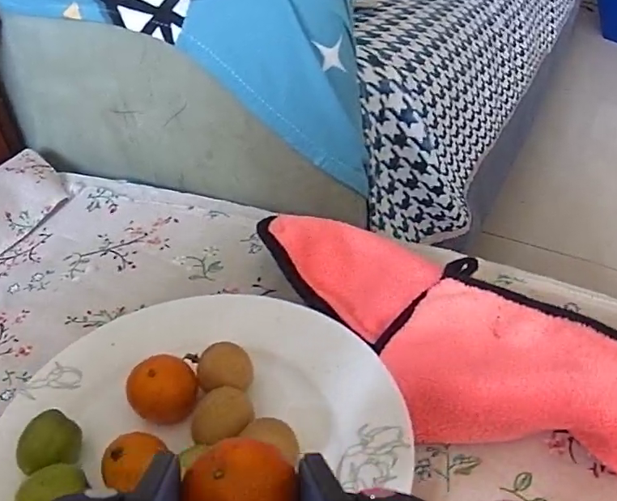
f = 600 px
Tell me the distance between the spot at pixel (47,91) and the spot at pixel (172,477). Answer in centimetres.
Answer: roughly 43.5 cm
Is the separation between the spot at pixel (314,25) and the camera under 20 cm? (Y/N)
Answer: N
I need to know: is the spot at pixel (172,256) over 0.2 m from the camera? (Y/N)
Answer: Y
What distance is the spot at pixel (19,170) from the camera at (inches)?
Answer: roughly 18.2 in
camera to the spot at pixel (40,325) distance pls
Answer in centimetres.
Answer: roughly 35.0 cm
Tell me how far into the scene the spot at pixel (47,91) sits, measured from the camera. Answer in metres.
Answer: roughly 0.463 m
